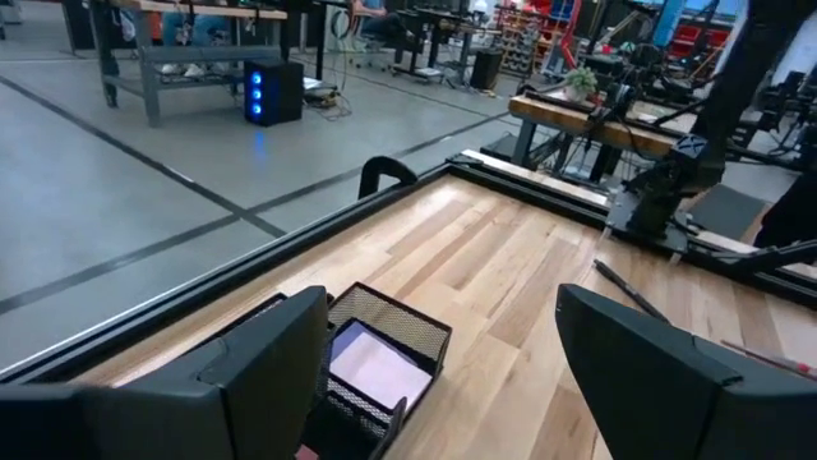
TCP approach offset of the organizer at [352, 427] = 15 cm
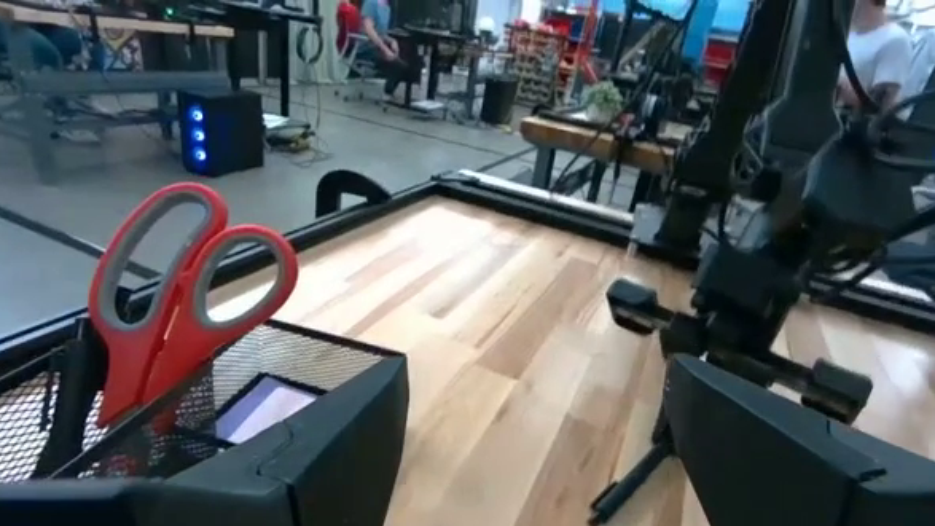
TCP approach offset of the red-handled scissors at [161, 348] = 9 cm
